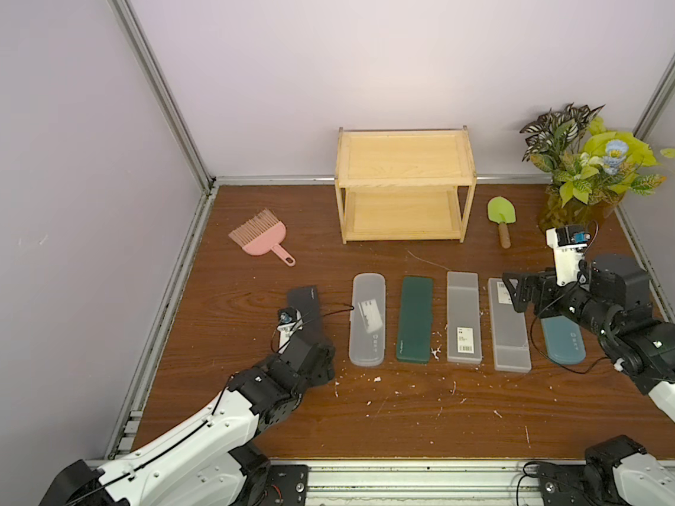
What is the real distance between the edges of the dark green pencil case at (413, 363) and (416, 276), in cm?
19.9
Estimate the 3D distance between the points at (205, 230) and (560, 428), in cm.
94.7
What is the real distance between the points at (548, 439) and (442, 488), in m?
0.22
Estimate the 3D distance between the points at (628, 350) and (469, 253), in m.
0.56
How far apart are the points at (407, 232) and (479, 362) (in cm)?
36.2
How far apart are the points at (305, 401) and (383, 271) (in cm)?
33.8
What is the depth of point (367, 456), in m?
0.79
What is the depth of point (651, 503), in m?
0.57
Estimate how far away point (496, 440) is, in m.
0.80
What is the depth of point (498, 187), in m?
1.24
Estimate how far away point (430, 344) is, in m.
0.90
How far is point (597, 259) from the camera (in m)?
0.58
